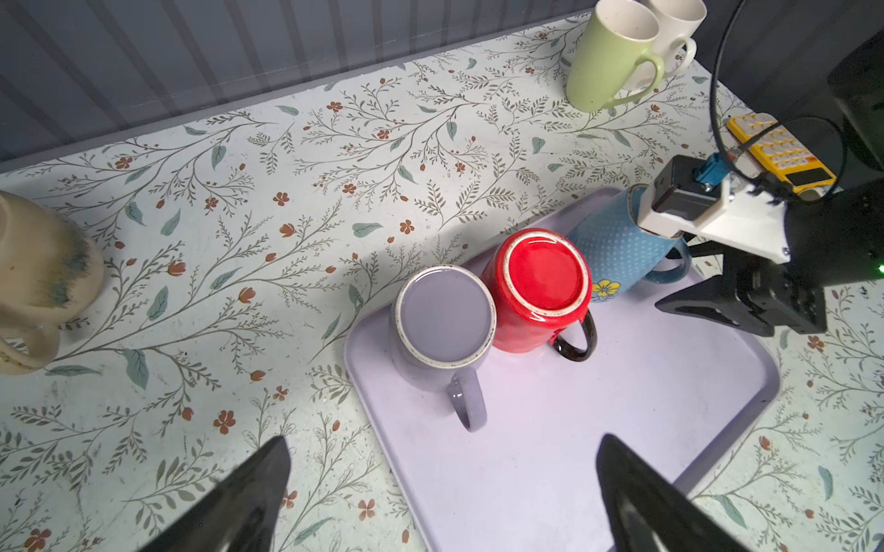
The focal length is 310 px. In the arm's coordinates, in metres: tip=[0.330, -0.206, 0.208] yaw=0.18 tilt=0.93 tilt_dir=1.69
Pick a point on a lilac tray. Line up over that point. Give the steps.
Lilac tray: at (573, 477)
Going straight down, the gripper lands at: (420, 445)
Gap right in the picture ≈ 0.133 m
Gap up in the picture ≈ -0.024 m
Picture right, in the arm's axes = (cos(yaw), sin(yaw)) = (cos(0.18), sin(0.18)) = (0.984, 0.179)
Picture up, in the arm's axes = (-sin(yaw), cos(yaw)) = (-0.179, 0.984)
Move = gap right × picture right + gap up × picture up = 0.133 × (0.984, 0.179) + (-0.024) × (-0.179, 0.984) = (0.135, 0.000) m
Goal = tip + move = (0.330, -0.206) + (0.135, 0.000) = (0.465, -0.206) m
Distance to move = √(0.135² + 0.000²) = 0.135 m
Already lined up (within 0.02 m)? 0.135 ≥ 0.02, so no
